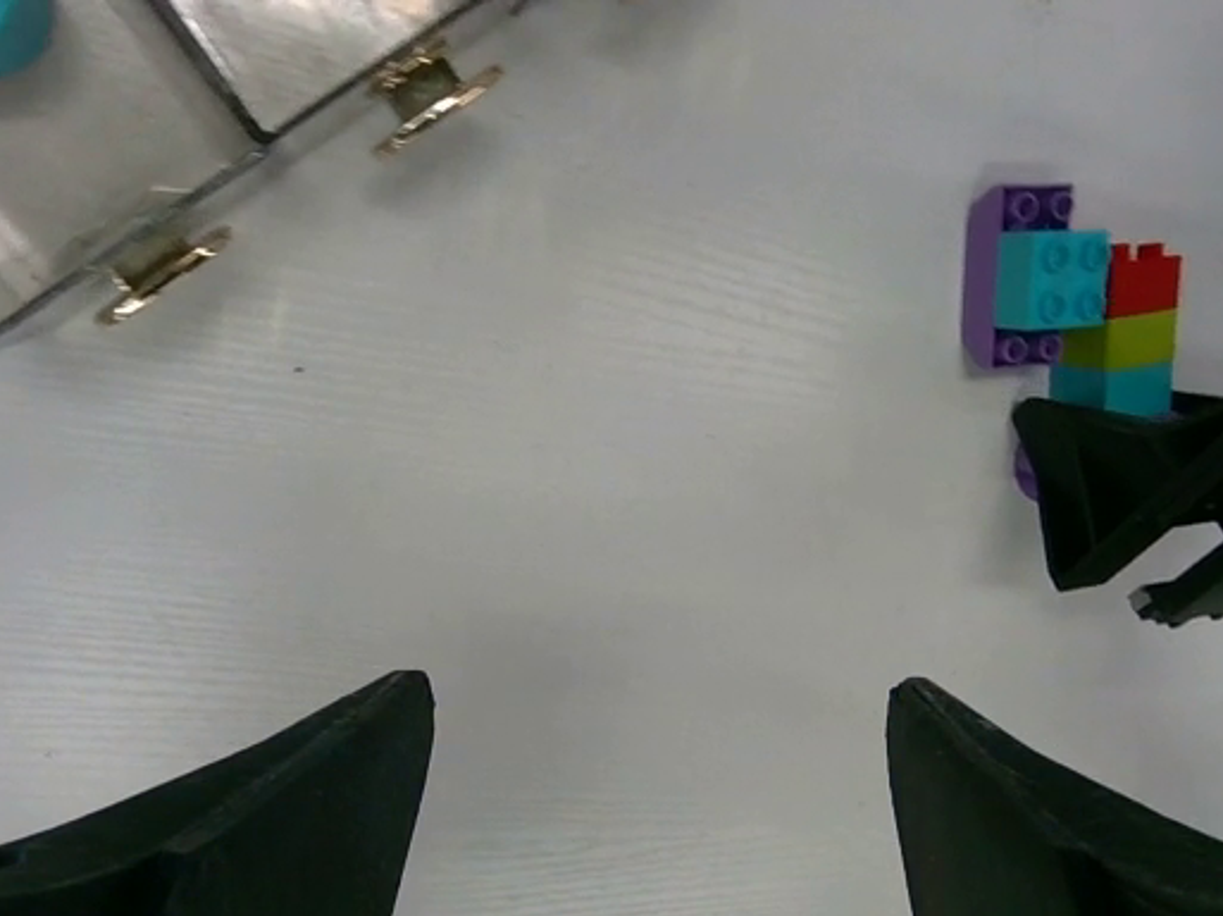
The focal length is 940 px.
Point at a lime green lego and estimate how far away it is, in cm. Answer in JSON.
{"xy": [1143, 339], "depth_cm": 33.3}
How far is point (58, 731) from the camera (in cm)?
28.1
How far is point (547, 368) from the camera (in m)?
0.298
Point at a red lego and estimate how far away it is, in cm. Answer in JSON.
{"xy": [1150, 275], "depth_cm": 32.7}
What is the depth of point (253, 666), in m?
0.295
